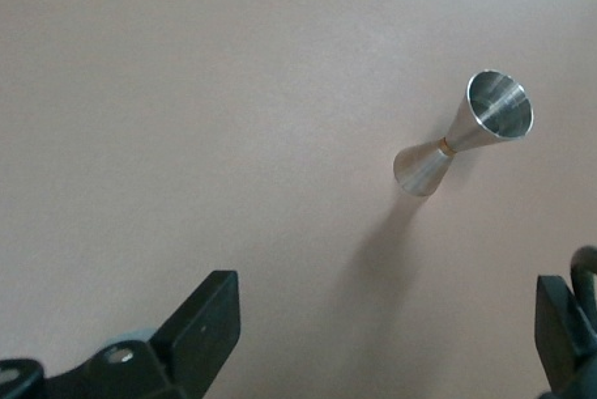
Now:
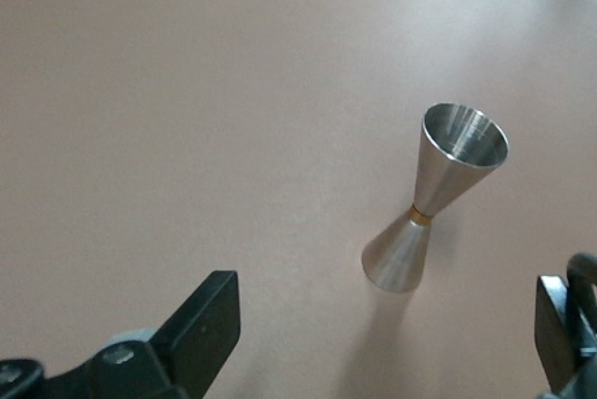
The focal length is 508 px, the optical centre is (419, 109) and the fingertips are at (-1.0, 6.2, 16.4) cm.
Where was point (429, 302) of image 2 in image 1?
[438, 210]
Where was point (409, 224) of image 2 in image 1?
[437, 151]
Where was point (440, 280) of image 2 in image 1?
[453, 194]
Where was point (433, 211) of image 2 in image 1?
[458, 149]
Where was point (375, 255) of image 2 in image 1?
[405, 163]
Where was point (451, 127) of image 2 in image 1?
[492, 89]
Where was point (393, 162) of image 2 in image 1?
[441, 82]
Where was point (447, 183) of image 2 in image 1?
[472, 137]
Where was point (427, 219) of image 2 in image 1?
[452, 152]
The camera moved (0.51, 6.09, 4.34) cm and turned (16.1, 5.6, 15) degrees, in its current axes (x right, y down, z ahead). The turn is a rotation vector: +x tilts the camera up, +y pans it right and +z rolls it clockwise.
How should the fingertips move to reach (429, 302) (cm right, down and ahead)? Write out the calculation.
Match in image 1: (438, 210)
Lens distortion: small
Corrected for the turn = (438, 210) rotated by (-16.1, -5.6, -15) degrees = (436, 367)
Shift in y = 367 - 302 = 65 px
Pixels from centre = 367 - 109 = 258 px
Depth = (focal length × move down - pixels from centre × move ahead) / shift = (508 × 6.09 - 258 × 4.34) / 65 = (3093.72 - 1119.72) / 65 = 1974 / 65 = 30.4 cm
Right of the camera = (x - centre x) × depth / focal length = (429 - 419) × 30.4 / 508 = 0.6 cm
Down from the camera = (y - centre y) × depth / focal length = (302 - 109) × 30.4 / 508 = 11.5 cm
Offset = (right, down, depth) - fingertips = (0.6, 11.5, 30.4) - (-1.0, 6.2, 16.4) = (1.6, 5.3, 14.0) cm
Would the fingertips close on that exact spot? no
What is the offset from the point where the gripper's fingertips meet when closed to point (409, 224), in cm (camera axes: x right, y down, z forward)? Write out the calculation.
Match in image 1: (437, 151)
Lens distortion: small
Corrected for the turn = (437, 151) rotated by (-16.1, -5.6, -15) degrees = (418, 301)
Shift in y = 301 - 224 = 77 px
Pixels from centre = 301 - 109 = 192 px
Depth = (focal length × move down - pixels from centre × move ahead) / shift = (508 × 6.09 - 192 × 4.34) / 77 = (3093.72 - 833.28) / 77 = 2260.44 / 77 = 29.4 cm
Right of the camera = (x - centre x) × depth / focal length = (409 - 419) × 29.4 / 508 = -0.6 cm
Down from the camera = (y - centre y) × depth / focal length = (224 - 109) × 29.4 / 508 = 6.7 cm
Offset = (right, down, depth) - fingertips = (-0.6, 6.7, 29.4) - (-1.0, 6.2, 16.4) = (0.4, 0.5, 13.0) cm
Would the fingertips close on that exact spot? no
